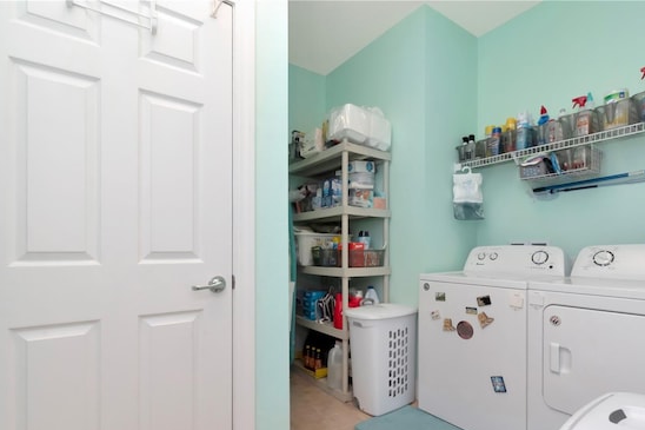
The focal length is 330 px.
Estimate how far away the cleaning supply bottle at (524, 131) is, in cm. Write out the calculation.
Edges: (524, 112), (524, 149)
Actual size ≈ 23.3 cm
Apparent size = 149 - 112 = 37 px
Depth = focal length · actual size / apparent size = 330 · 23.3 / 37 = 207.8 cm
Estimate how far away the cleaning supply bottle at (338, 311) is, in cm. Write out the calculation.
Edges: (338, 292), (338, 329)
Actual size ≈ 26.9 cm
Apparent size = 329 - 292 = 37 px
Depth = focal length · actual size / apparent size = 330 · 26.9 / 37 = 239.9 cm
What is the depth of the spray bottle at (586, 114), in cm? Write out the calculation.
Edges: (583, 95), (584, 135)
Actual size ≈ 22.1 cm
Apparent size = √((584 - 583)² + (135 - 95)²) = 40 px
Depth = focal length · actual size / apparent size = 330 · 22.1 / 40 = 182.3 cm
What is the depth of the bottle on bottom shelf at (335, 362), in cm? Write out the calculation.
Edges: (336, 341), (334, 390)
Actual size ≈ 35.5 cm
Apparent size = √((336 - 334)² + (390 - 341)²) = 49 px
Depth = focal length · actual size / apparent size = 330 · 35.5 / 49 = 239.1 cm
